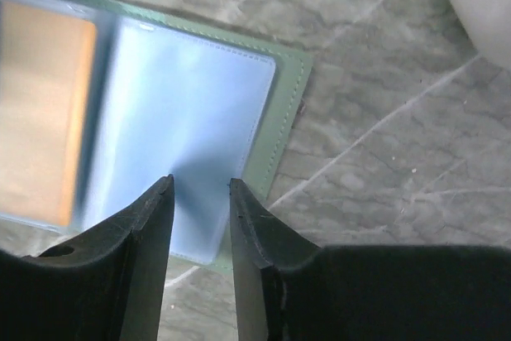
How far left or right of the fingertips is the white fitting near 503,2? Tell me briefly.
3.5 in right, roughly.

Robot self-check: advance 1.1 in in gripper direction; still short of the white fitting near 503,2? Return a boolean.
false

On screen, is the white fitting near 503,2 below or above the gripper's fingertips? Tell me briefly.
The white fitting near 503,2 appears above the gripper's fingertips in the shot.

